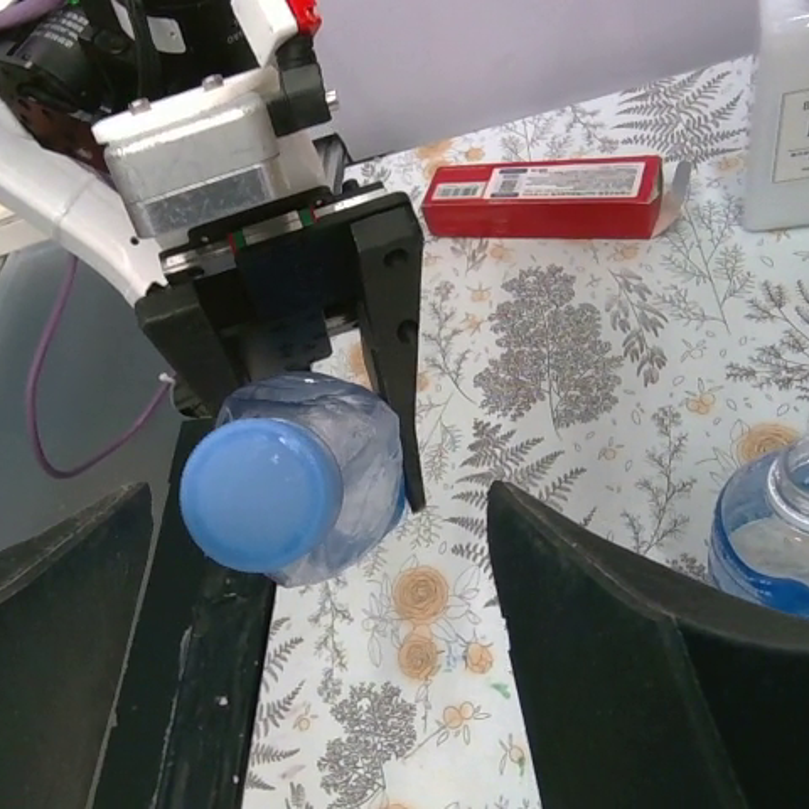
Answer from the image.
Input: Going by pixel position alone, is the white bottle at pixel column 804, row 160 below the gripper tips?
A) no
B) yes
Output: A
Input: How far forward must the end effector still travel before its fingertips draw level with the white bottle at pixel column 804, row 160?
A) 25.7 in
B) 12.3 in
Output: B
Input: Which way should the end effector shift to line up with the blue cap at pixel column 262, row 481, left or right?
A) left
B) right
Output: A
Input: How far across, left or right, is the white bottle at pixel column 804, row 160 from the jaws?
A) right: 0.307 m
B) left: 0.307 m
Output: A
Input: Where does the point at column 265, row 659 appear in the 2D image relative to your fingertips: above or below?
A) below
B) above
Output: A
